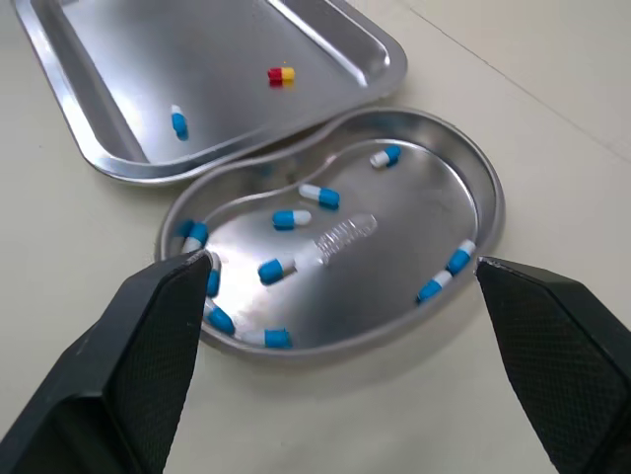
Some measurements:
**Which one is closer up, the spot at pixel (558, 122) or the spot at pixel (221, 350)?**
the spot at pixel (221, 350)

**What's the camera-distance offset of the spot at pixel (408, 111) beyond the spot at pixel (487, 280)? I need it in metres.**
approximately 0.130 m

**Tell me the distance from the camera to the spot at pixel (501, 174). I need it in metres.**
approximately 0.227 m

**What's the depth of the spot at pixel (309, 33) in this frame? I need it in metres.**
approximately 0.300 m

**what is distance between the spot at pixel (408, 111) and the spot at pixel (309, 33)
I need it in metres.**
approximately 0.127 m

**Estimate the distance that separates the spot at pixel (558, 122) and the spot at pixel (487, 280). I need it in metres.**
approximately 0.215 m

